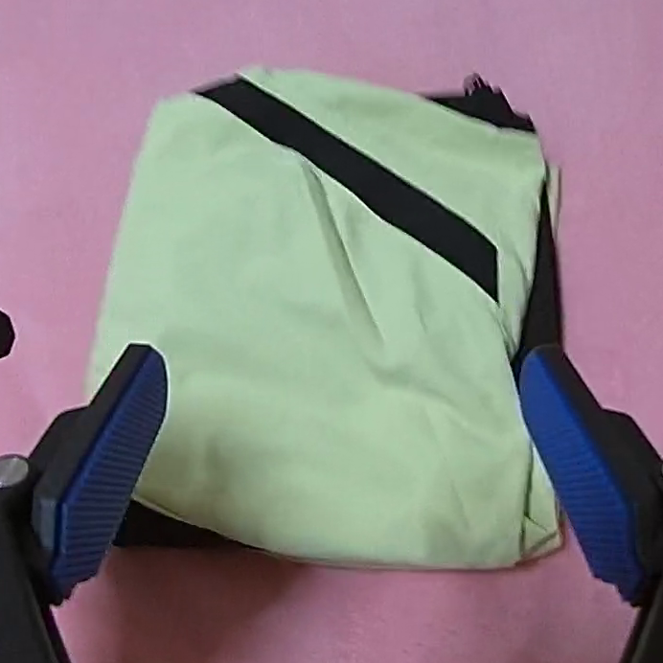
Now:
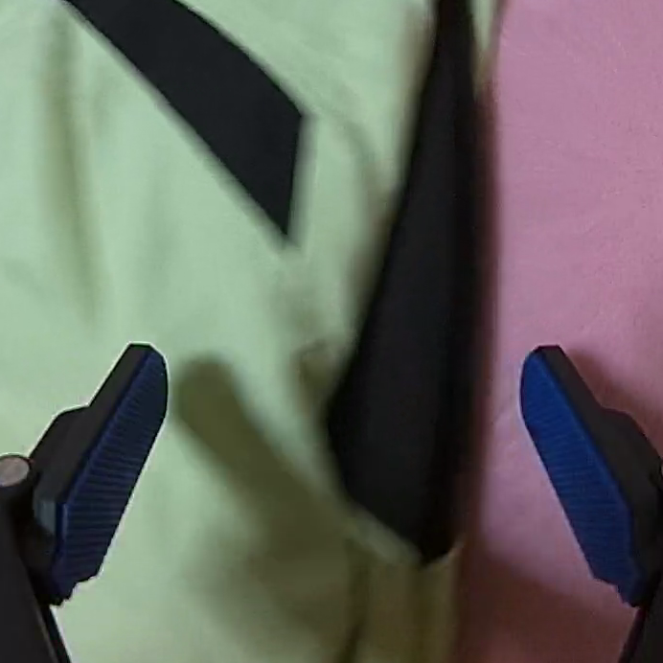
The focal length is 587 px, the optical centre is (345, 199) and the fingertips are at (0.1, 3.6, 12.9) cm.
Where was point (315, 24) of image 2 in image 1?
[487, 209]
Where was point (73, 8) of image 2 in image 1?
[311, 162]
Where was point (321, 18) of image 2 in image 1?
[490, 206]
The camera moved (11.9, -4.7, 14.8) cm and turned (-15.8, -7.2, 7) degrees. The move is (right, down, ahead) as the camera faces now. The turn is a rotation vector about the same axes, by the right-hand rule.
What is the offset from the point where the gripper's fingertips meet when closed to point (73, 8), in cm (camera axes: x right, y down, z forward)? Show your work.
In image 1: (311, 162)
Lens distortion: too large to triangulate
Depth ≈ 20.2 cm
Right of the camera ≈ -10.6 cm
Down from the camera ≈ -7.4 cm
From the fingertips = (right, down, depth) − fingertips = (-10.6, -7.4, 20.2) − (0.1, 3.6, 12.9) = (-10.7, -11.0, 7.3) cm
Is that point where the fingertips would close? no
